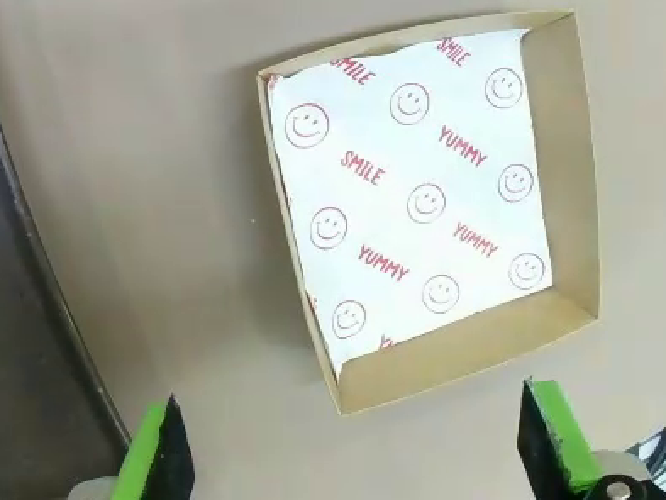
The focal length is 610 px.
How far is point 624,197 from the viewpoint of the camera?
11.40 inches

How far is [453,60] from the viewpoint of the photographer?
0.795 feet

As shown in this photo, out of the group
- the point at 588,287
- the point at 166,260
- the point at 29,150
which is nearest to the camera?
the point at 29,150

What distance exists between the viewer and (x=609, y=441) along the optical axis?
1.133 ft

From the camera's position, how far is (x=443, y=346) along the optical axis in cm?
27.3

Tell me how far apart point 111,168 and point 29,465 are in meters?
0.145

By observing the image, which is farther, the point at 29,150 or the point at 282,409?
the point at 282,409

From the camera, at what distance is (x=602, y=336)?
314mm

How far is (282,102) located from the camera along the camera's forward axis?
229 millimetres

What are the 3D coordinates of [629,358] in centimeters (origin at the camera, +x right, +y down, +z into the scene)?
(17.2, 6.6, 32.7)

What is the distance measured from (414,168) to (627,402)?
0.212 meters

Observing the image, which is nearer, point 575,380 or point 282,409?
point 282,409

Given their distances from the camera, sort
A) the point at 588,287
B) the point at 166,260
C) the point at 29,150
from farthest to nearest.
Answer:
the point at 588,287 > the point at 166,260 > the point at 29,150

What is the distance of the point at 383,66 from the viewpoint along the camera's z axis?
235 mm

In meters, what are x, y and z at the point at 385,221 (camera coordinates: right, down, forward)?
(0.022, -0.012, 0.259)

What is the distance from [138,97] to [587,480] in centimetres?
19.6

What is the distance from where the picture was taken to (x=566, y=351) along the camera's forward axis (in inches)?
12.24

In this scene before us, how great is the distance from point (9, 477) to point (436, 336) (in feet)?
0.703

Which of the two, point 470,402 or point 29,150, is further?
point 470,402

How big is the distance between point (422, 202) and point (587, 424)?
0.184 metres

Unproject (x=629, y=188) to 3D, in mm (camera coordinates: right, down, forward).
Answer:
(152, -30, 289)

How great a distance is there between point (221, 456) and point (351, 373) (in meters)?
0.075

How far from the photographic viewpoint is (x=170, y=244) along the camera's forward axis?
0.240 metres
